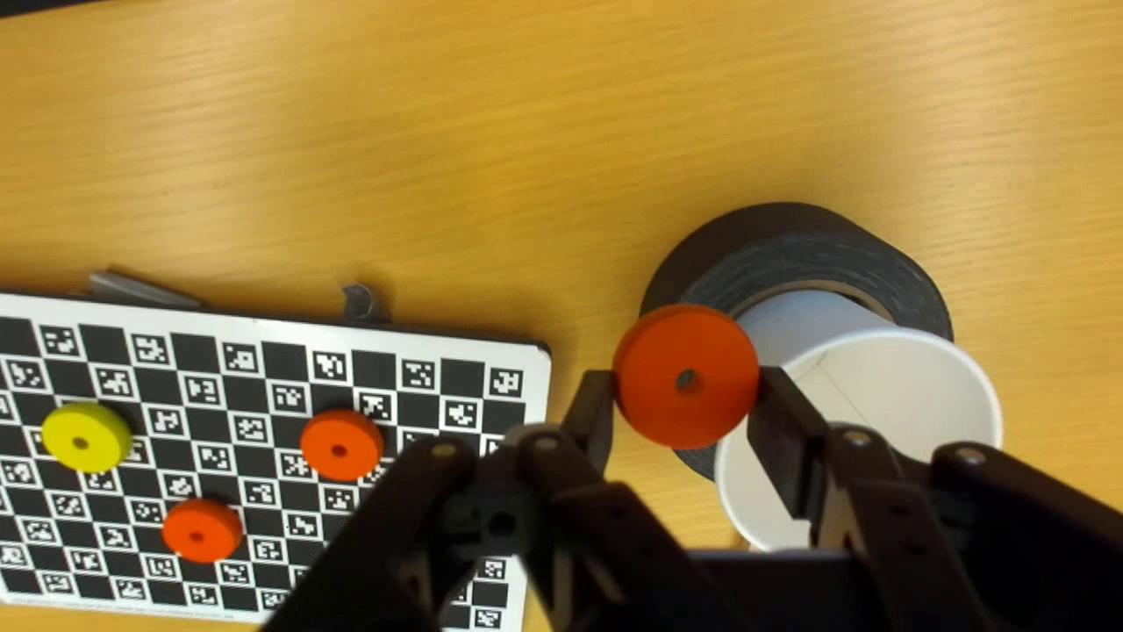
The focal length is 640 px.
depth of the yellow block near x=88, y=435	11.7in
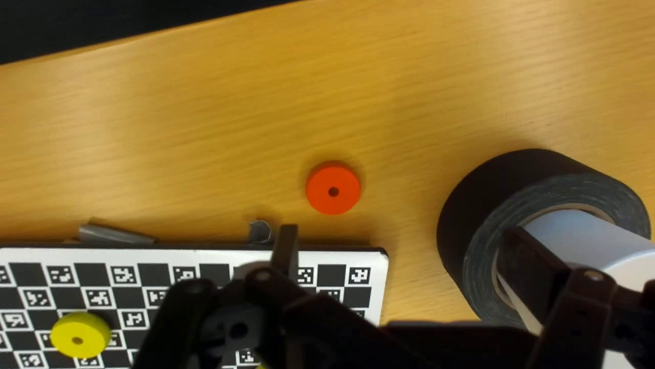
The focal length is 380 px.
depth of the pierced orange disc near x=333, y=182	9.7in
